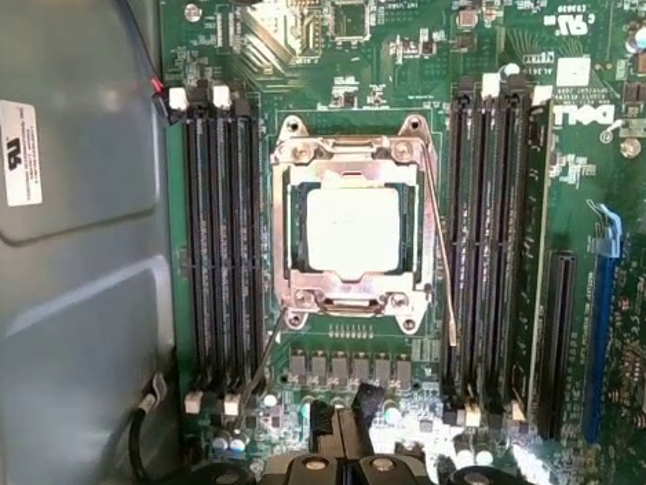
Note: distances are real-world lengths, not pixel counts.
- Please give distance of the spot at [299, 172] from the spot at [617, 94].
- Close to 5.6 in.
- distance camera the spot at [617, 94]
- 9.5 in, roughly.
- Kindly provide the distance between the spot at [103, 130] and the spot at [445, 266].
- Somewhere around 6.2 in.
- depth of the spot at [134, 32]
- About 9.2 in from the camera.
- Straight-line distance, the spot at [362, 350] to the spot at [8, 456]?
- Close to 6.4 in.
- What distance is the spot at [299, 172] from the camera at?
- Maybe 9.9 in.
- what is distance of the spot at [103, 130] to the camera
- Maybe 8.2 in.
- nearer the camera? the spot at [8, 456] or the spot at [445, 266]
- The spot at [8, 456].
